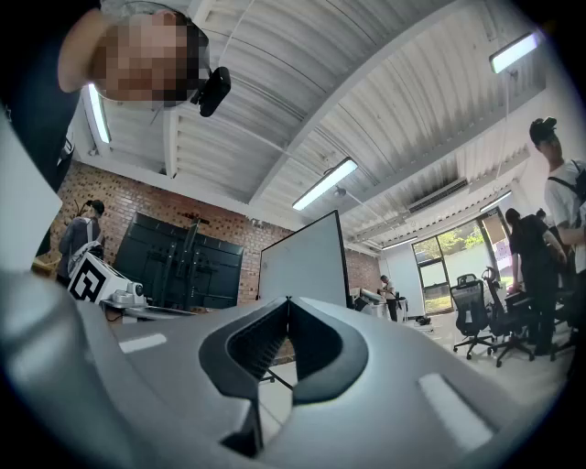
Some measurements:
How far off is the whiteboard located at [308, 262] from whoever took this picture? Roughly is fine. Looks like 38 inches.
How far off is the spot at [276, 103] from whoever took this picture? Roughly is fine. Looks like 42 inches.
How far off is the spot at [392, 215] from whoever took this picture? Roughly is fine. Looks like 113 inches.
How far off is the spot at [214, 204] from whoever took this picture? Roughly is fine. Looks like 76 inches.
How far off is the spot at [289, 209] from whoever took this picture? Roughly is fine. Looks like 107 inches.
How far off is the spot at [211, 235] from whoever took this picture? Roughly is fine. Looks like 69 inches.
